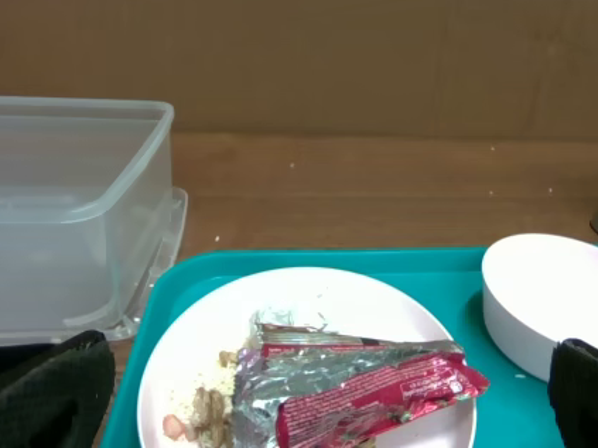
Operator: Tell me if the teal tray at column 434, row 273 is further right than the fingers.
Robot: Yes.
Operator: how far forward along the tool axis is the teal tray relative to the finger tips
[m] Tell me briefly.
Robot: Roughly 0.239 meters.
Operator: The round white plate at column 365, row 307 is on the left or the right of the end effector? Tell me briefly.
Robot: Hmm, right.
Operator: Please estimate how far the round white plate at column 365, row 307 lies ahead of the gripper tips along its pointing axis. [m] Tell me briefly.
Robot: About 0.186 meters along the axis.
